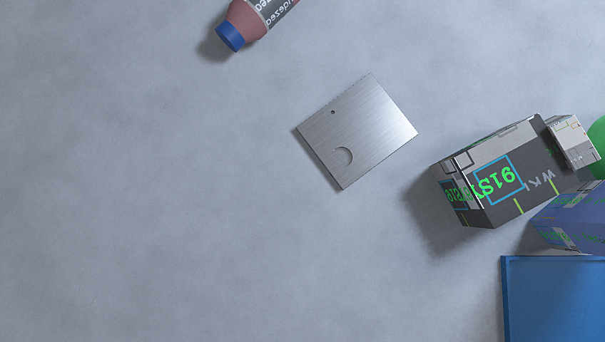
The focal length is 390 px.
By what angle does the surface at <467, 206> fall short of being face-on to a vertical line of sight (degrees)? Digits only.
90

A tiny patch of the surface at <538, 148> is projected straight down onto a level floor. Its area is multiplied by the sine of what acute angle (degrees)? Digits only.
90

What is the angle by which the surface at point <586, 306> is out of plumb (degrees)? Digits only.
90

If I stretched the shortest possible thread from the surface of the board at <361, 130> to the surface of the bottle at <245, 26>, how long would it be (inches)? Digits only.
3.7

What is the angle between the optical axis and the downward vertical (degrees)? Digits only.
6

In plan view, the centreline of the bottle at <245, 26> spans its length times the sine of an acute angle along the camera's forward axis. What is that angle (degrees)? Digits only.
46

